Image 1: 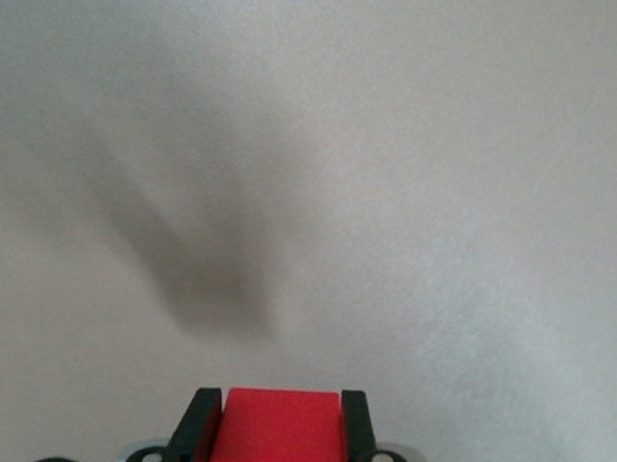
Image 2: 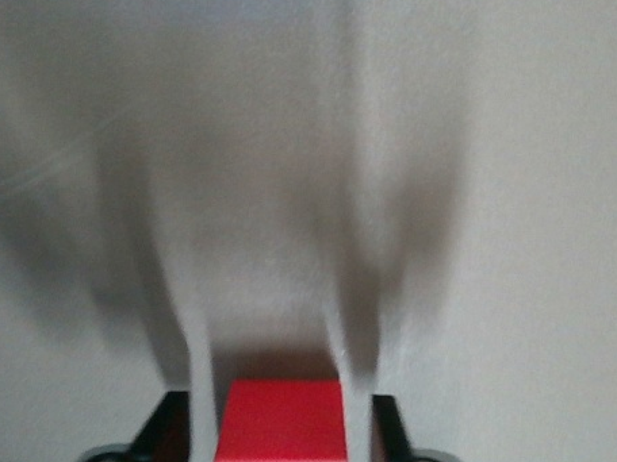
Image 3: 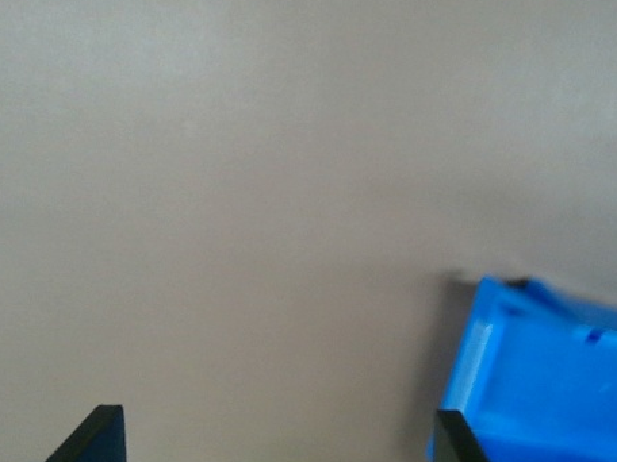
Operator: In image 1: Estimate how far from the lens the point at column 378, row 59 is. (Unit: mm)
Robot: The distance between the lens and the point at column 378, row 59 is 199 mm.
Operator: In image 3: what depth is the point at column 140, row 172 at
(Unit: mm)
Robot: The camera is separated from the point at column 140, row 172 by 622 mm.
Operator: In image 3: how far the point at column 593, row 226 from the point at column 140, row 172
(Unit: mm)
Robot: The segment joining the point at column 593, row 226 and the point at column 140, row 172 has a length of 540 mm.
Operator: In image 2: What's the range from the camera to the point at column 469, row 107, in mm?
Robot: The z-distance from the camera to the point at column 469, row 107 is 141 mm.
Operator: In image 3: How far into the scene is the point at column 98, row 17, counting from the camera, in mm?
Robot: The point at column 98, row 17 has a depth from the camera of 588 mm.
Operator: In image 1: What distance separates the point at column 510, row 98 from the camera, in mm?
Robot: The distance from the camera to the point at column 510, row 98 is 203 mm.
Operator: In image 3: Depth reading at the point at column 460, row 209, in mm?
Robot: The range from the camera to the point at column 460, row 209 is 616 mm.
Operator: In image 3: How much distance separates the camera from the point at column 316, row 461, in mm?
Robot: The camera is separated from the point at column 316, row 461 by 693 mm.
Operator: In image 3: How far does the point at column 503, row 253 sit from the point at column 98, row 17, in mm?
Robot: The 3D distance between the point at column 98, row 17 and the point at column 503, row 253 comes to 539 mm.
